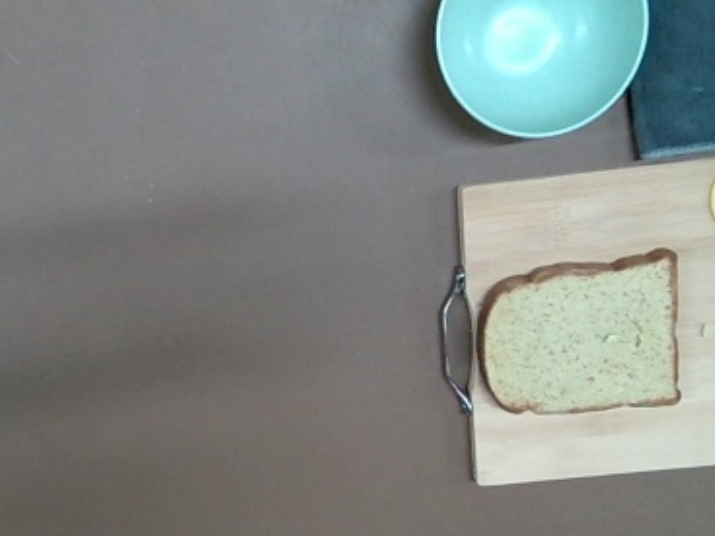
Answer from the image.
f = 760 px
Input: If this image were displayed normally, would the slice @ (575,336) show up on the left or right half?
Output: right
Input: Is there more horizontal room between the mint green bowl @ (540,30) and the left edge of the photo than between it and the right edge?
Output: yes
